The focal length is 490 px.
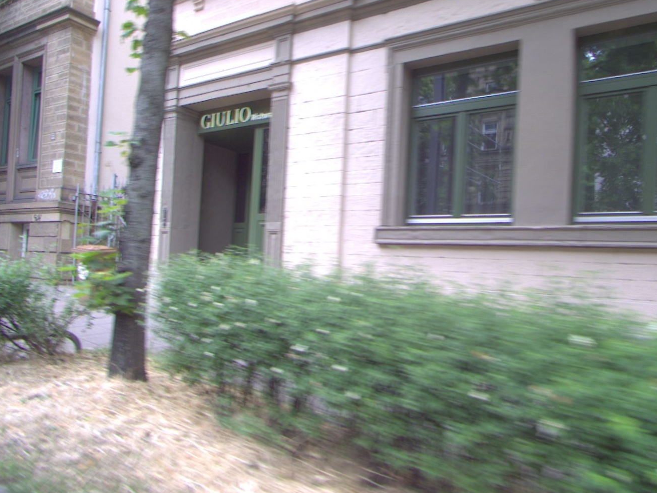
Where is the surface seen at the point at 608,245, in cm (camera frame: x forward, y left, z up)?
(425, -256, 1)

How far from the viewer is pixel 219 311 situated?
276 centimetres

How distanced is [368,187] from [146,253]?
2.85m

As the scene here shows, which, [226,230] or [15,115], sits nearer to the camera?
[226,230]

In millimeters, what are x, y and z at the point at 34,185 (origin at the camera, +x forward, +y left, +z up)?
(11365, 6145, 1217)

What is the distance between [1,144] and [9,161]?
4.26 ft

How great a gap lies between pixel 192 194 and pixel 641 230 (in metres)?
6.72

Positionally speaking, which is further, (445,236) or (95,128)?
(95,128)

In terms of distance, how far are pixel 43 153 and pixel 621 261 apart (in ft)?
36.1

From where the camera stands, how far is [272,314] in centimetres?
254

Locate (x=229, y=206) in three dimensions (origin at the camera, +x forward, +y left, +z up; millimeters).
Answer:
(9449, 1792, 696)

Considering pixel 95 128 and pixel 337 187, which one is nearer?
pixel 337 187

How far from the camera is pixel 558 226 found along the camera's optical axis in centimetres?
459

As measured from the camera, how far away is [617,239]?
4.21 metres

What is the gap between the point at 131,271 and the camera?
3.96m

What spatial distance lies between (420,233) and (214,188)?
487cm

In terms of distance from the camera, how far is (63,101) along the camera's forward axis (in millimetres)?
10604

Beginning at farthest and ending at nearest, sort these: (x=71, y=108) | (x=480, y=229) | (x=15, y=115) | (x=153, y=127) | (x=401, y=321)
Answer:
(x=15, y=115) > (x=71, y=108) > (x=480, y=229) > (x=153, y=127) > (x=401, y=321)

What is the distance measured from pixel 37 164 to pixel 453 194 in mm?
9367

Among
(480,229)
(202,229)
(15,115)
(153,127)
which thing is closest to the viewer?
(153,127)

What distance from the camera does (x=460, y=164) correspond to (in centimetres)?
545

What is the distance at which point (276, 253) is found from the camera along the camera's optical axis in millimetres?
6772

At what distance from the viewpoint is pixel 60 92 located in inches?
421
